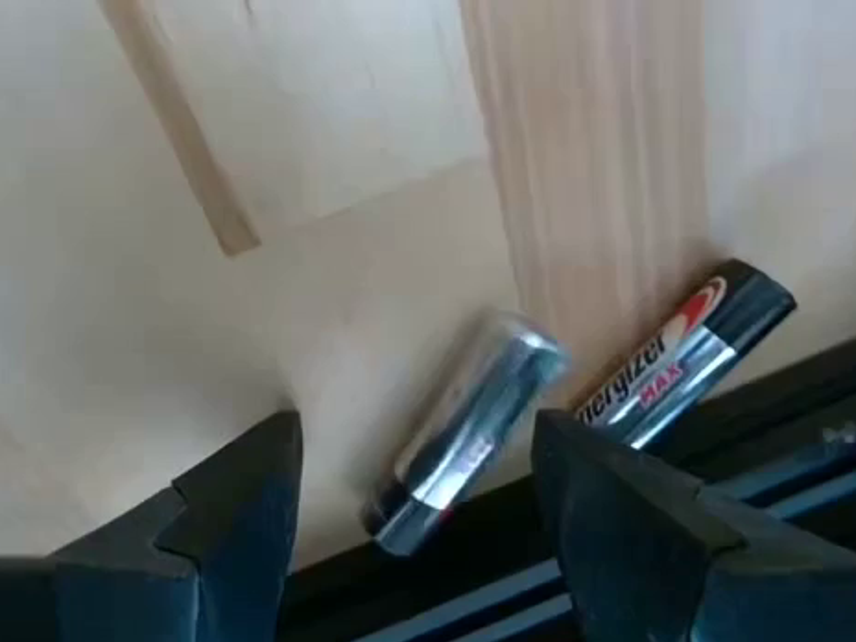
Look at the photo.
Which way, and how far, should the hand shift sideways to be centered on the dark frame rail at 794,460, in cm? Right: 7.2 cm
